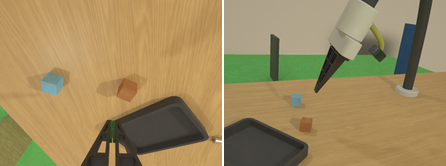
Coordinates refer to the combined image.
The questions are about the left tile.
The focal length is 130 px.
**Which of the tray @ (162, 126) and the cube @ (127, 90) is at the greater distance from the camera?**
tray

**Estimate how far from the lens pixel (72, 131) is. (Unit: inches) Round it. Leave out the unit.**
15

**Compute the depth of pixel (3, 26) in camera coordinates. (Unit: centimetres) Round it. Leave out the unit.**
21

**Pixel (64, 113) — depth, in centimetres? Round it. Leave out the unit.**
33

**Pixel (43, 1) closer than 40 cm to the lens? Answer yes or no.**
yes

